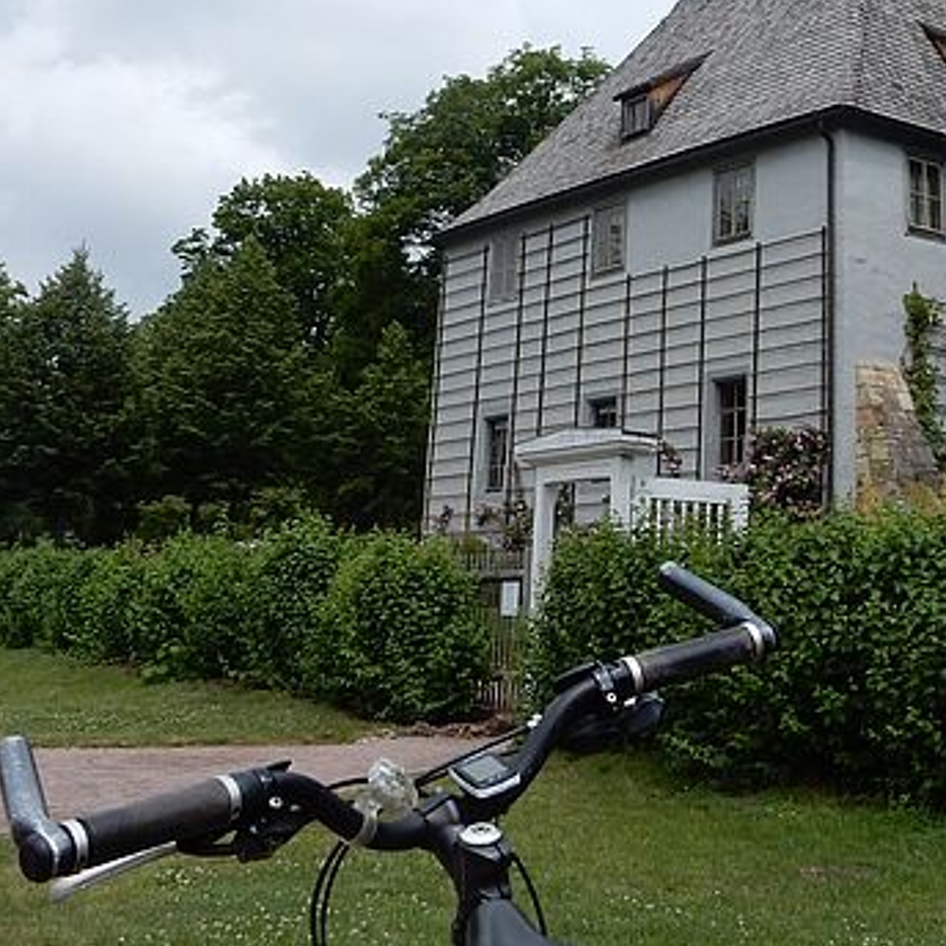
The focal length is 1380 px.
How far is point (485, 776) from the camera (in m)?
1.764
